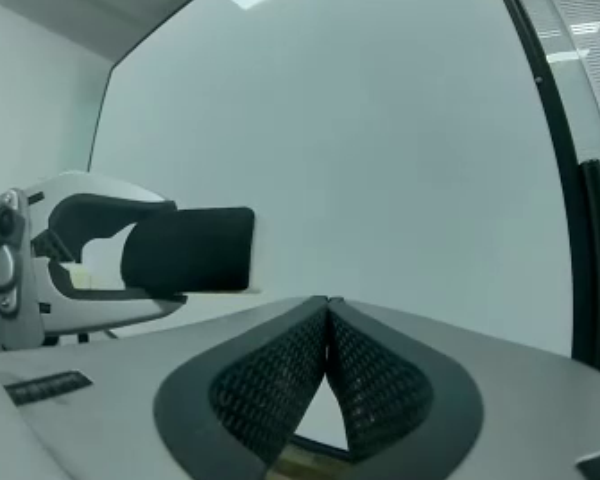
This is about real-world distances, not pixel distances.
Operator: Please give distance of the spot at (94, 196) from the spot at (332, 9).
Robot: Approximately 36.5 centimeters.
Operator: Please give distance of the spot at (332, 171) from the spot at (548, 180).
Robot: Approximately 22.0 centimeters.
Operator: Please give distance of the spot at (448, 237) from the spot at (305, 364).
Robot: Approximately 19.2 centimeters.
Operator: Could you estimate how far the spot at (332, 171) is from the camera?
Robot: It's roughly 29.6 centimeters from the lens.
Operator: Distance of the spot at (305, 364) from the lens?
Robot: That's 10.4 centimeters.
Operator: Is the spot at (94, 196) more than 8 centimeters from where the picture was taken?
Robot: yes
